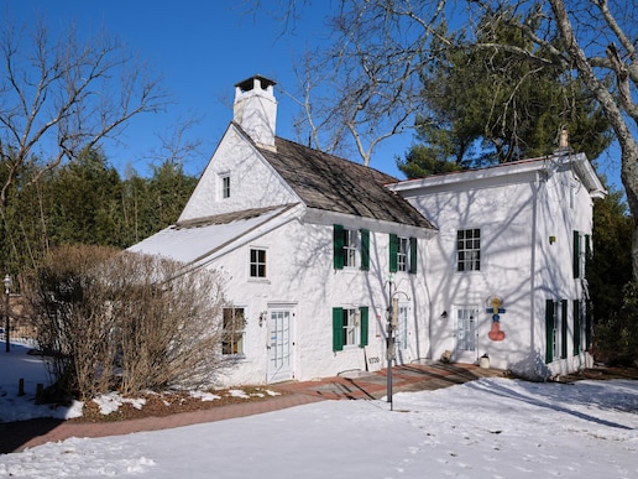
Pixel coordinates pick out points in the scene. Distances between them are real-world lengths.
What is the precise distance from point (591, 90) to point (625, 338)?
6.24 metres

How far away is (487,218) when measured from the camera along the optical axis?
17.5m

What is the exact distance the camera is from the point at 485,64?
9910mm

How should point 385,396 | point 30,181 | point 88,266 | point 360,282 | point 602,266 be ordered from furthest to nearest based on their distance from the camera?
point 30,181, point 602,266, point 360,282, point 385,396, point 88,266

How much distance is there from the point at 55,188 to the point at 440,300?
18442 mm

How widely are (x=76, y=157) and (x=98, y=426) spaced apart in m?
22.4

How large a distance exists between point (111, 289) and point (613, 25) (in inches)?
395

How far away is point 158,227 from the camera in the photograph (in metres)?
25.3

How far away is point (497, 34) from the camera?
11195 millimetres

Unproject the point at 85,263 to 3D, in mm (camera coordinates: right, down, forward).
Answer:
(-4177, 418, 9786)

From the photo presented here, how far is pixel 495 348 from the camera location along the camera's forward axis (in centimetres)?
1700

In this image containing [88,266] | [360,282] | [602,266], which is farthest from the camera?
[602,266]

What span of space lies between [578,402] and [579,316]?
7.28 meters

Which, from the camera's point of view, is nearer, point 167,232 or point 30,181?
point 167,232

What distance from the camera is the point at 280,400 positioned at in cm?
1141

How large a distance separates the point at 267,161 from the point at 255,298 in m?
4.37

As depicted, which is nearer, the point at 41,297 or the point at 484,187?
the point at 41,297

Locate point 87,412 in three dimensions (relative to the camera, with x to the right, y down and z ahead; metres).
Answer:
(-3.90, 2.91, 9.24)

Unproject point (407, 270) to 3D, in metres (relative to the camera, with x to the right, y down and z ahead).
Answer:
(2.97, 1.03, 18.03)

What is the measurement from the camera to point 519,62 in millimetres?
10547

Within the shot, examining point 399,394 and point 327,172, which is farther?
point 327,172

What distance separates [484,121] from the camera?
2437 cm

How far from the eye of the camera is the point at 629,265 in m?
19.9
